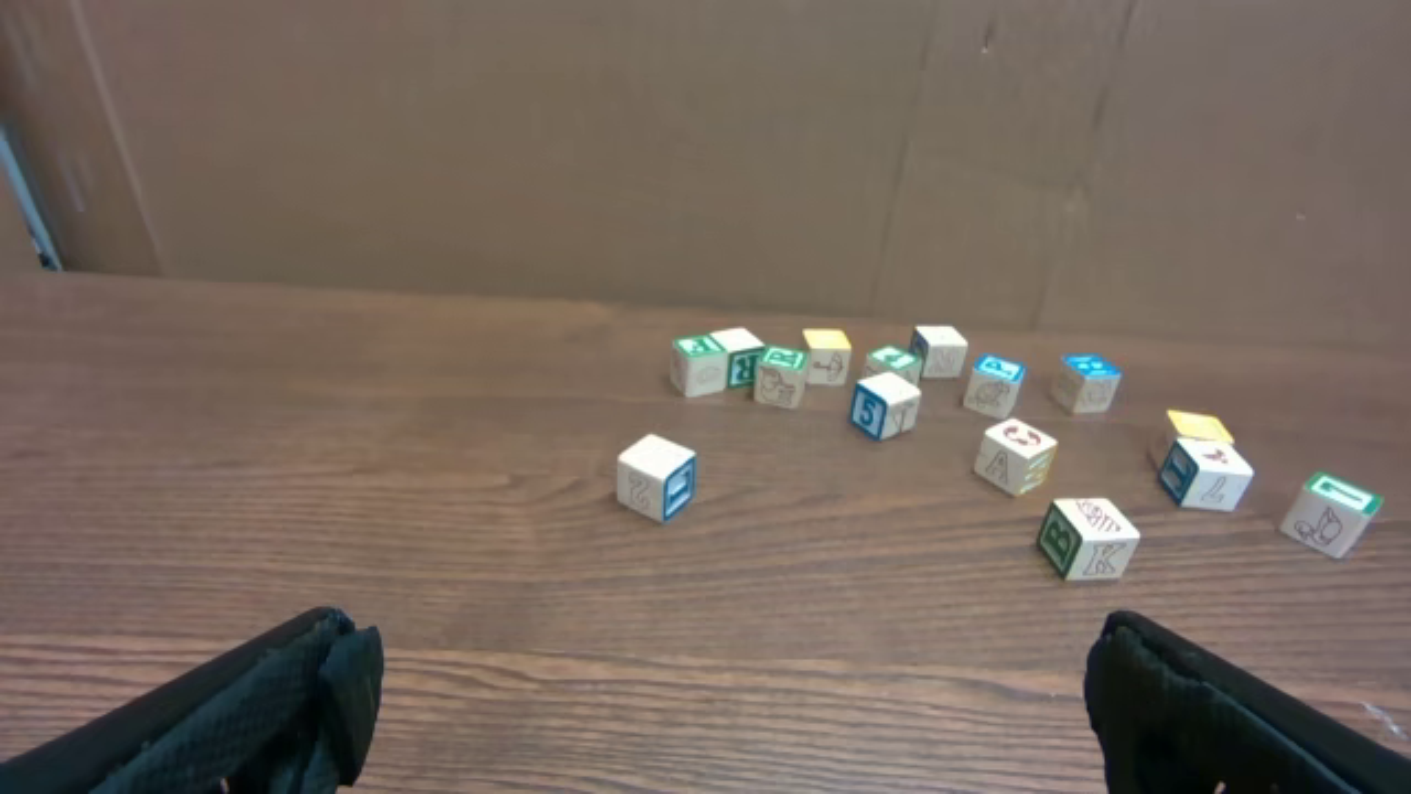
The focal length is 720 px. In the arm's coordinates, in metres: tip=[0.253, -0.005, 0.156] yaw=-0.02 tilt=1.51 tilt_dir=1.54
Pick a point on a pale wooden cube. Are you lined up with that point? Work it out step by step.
Pale wooden cube: at (1334, 508)
Going straight down, the gripper lands: below the image
Gap right in the image ≈ 0.347 m
Gap up in the image ≈ 0.233 m
Image right, in the arm's axes = (cos(yaw), sin(yaw)) = (cos(-0.02), sin(-0.02)) = (1.000, -0.020)
Image up, in the arm's axes = (-sin(yaw), cos(yaw)) = (0.020, 1.000)
Move = gap right · image right + gap up · image up = 0.347 · (1.000, -0.020) + 0.233 · (0.020, 1.000) = (0.352, 0.226) m
Target = tip + move = (0.253, -0.005) + (0.352, 0.226) = (0.605, 0.221) m
Length of the move = √(0.352² + 0.226²) = 0.418 m
Lined up (within 0.02 m)? 0.418 ≥ 0.02, so no
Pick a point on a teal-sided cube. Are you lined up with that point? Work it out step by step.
Teal-sided cube: at (741, 345)
Going straight down, the gripper lands: below the image
Gap right in the image ≈ 0.034 m
Gap up in the image ≈ 0.377 m
Image right, in the arm's axes = (cos(yaw), sin(yaw)) = (cos(-0.02), sin(-0.02)) = (1.000, -0.020)
Image up, in the arm's axes = (-sin(yaw), cos(yaw)) = (0.020, 1.000)
Move = gap right · image right + gap up · image up = 0.034 · (1.000, -0.020) + 0.377 · (0.020, 1.000) = (0.042, 0.376) m
Target = tip + move = (0.253, -0.005) + (0.042, 0.376) = (0.295, 0.371) m
Length of the move = √(0.042² + 0.376²) = 0.378 m
Lined up (within 0.02 m)? 0.378 ≥ 0.02, so no
